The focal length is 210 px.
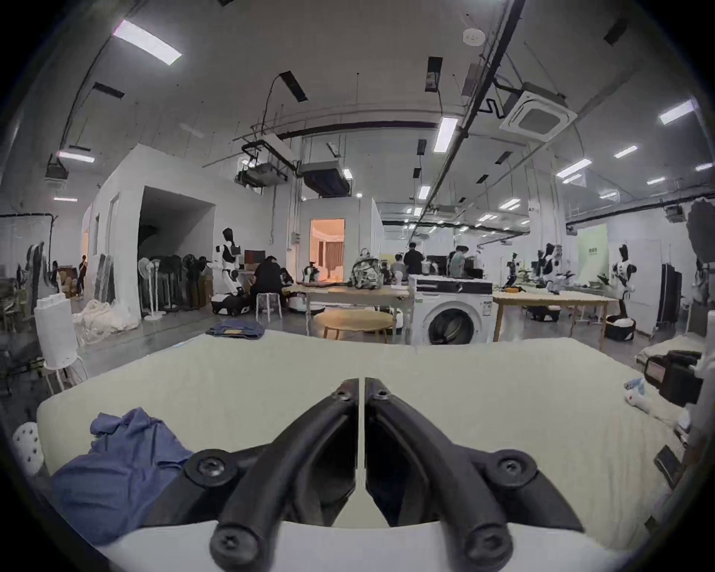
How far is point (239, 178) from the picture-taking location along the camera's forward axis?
493.8cm

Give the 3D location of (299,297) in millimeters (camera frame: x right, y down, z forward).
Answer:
(-1091, 207, 3868)

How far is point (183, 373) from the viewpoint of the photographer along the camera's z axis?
1.597 ft

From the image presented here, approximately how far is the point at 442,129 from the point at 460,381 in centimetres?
405.1

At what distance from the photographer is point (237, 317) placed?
10.710 feet

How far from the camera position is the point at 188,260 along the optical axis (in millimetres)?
3656

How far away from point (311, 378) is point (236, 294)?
3397 millimetres

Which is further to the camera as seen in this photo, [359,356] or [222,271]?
[222,271]

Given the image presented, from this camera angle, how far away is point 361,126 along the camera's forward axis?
338.4cm

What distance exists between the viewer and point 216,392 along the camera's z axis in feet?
1.483

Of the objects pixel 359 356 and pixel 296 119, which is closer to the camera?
pixel 359 356

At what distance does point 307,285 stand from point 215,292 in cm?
379.2

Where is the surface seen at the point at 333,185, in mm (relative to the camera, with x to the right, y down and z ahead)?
(-685, -2849, 5499)

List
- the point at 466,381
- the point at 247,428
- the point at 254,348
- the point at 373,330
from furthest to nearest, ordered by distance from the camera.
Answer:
the point at 373,330
the point at 254,348
the point at 466,381
the point at 247,428

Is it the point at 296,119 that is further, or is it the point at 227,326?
the point at 296,119

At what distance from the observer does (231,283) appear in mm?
3334

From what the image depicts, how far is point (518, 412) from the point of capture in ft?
1.289

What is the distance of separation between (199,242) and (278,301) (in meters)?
2.943

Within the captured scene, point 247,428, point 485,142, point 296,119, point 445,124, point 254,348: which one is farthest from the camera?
point 485,142

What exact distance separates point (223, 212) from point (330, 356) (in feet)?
16.984

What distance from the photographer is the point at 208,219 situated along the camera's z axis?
406.0 centimetres

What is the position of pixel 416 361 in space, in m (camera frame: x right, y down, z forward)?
(0.229, 0.291, 0.772)

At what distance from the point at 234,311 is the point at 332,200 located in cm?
469.6
